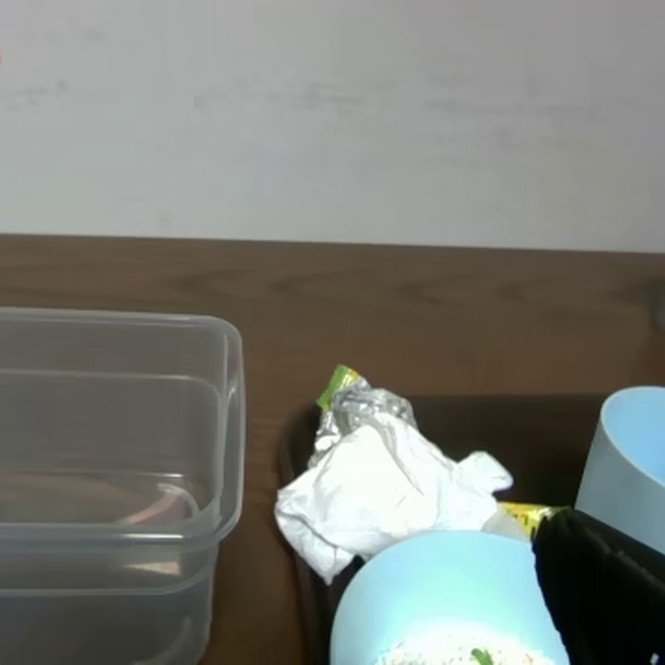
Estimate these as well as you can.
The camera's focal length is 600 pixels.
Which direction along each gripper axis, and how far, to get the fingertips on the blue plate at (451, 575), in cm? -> right: 7.9; down: 12.3; forward: 10.4
